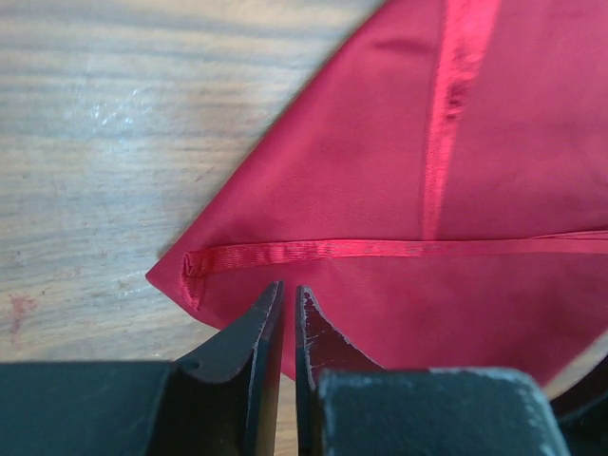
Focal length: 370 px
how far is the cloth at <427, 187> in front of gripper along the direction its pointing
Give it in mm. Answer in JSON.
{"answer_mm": 60}

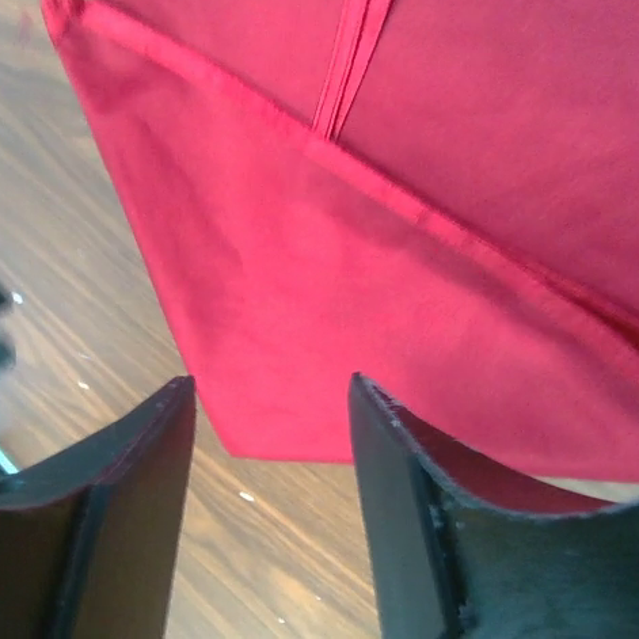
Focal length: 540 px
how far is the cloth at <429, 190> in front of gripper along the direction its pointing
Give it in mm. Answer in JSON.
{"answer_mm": 68}

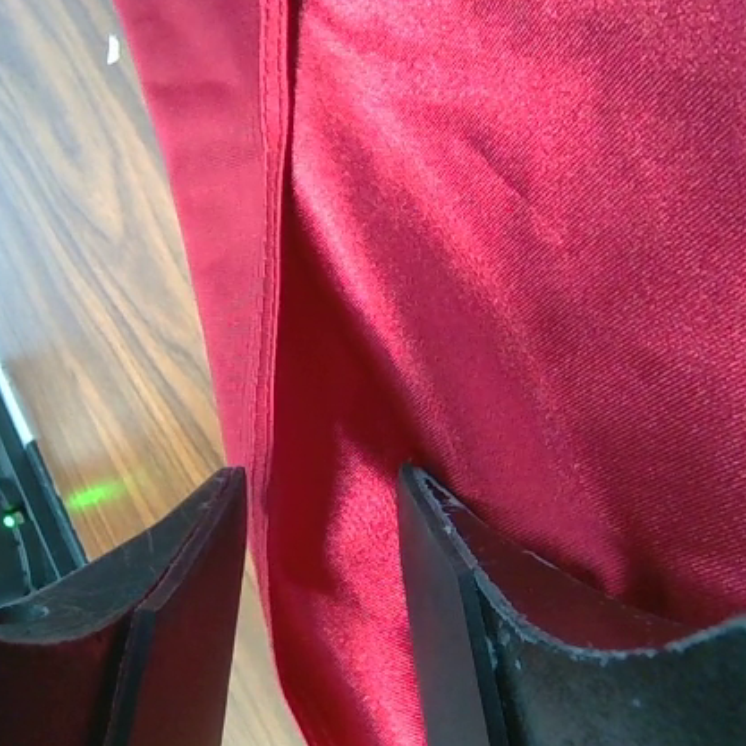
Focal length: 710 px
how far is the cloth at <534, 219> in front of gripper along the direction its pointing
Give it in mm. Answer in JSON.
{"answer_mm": 12}

